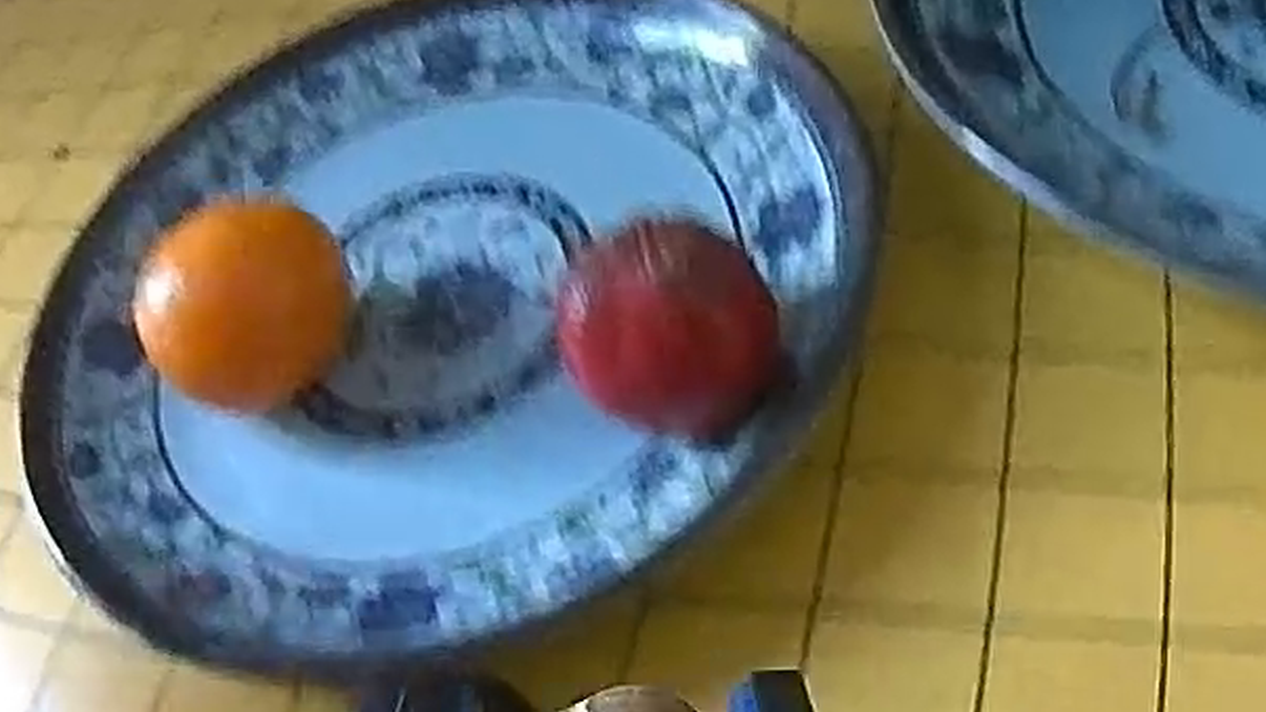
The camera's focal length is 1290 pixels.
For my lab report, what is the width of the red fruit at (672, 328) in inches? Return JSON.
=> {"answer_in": 1.2}
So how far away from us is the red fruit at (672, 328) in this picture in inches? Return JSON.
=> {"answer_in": 6.5}
